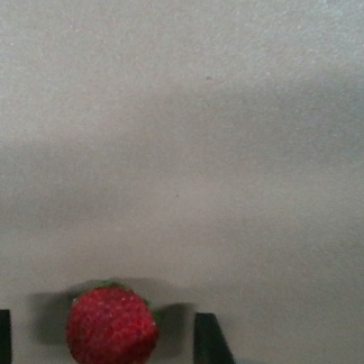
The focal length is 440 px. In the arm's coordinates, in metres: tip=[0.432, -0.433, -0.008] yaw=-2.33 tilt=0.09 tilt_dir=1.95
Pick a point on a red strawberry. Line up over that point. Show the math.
Red strawberry: at (111, 333)
Spot straight below the gripper: (102, 347)
Gap right in the picture ≈ 0.006 m
Gap up in the picture ≈ 0.020 m
Picture right, in the arm's axes = (cos(yaw), sin(yaw)) = (cos(-2.33), sin(-2.33)) = (-0.688, -0.725)
Picture up, in the arm's axes = (-sin(yaw), cos(yaw)) = (0.725, -0.688)
Move = gap right · picture right + gap up · picture up = 0.006 · (-0.688, -0.725) + 0.020 · (0.725, -0.688) = (0.010, -0.018) m
Goal = tip + move = (0.432, -0.433) + (0.010, -0.018) = (0.442, -0.451) m
Length of the move = √(0.010² + (-0.018)²) = 0.021 m
Lined up before the move (within 0.02 m)? 0.021 ≥ 0.02, so no
